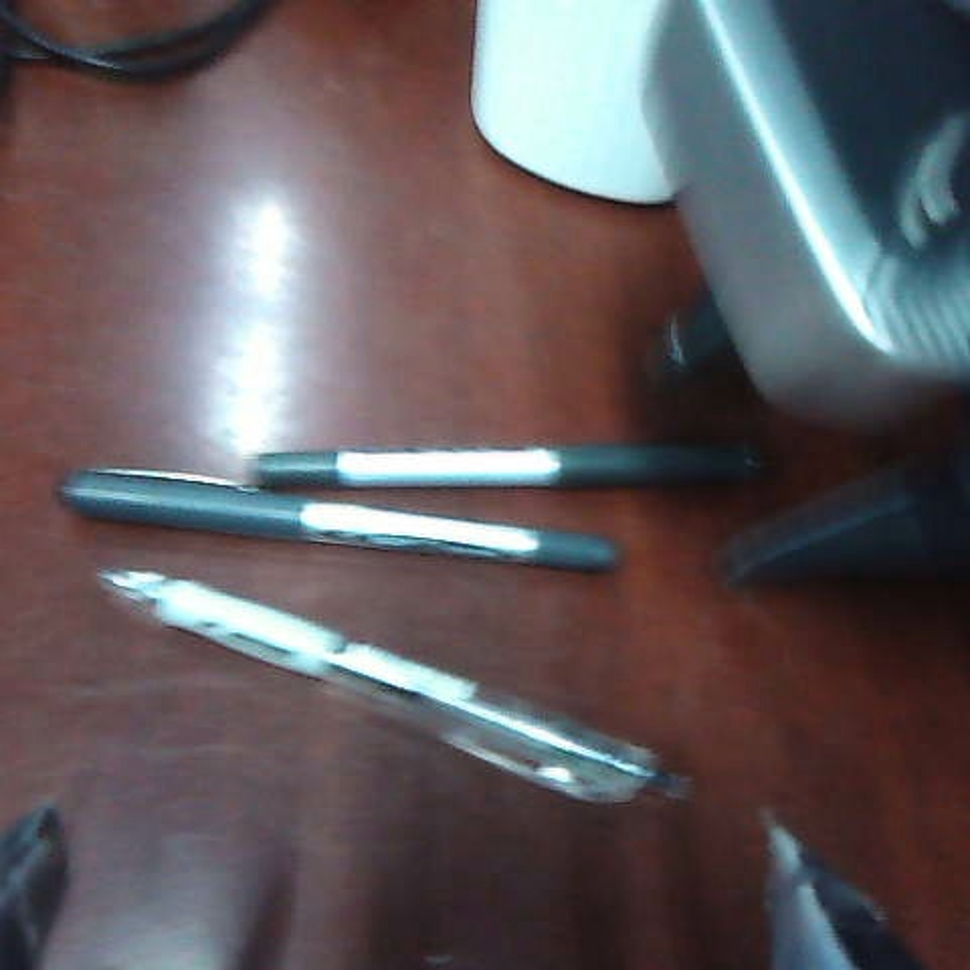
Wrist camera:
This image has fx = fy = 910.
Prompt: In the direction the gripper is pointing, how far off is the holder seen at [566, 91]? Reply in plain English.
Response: Still 23.4 centimeters.

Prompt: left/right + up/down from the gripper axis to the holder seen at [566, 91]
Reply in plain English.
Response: 2.6 centimeters to the right and 4.9 centimeters up to line up with the holder seen at [566, 91].

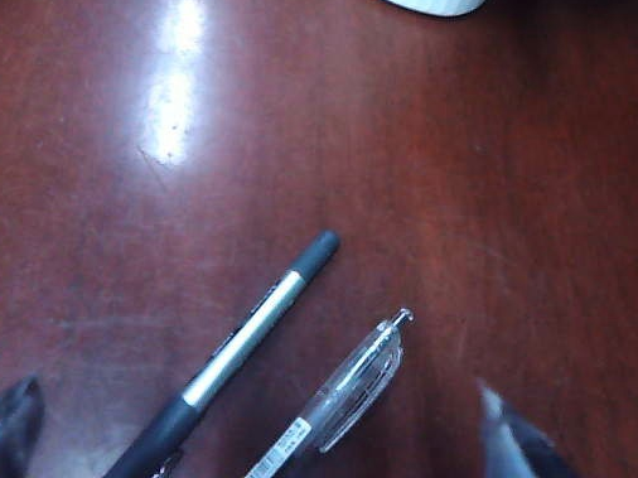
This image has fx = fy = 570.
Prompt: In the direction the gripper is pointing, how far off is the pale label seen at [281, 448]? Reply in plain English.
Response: Still 5.6 centimeters.

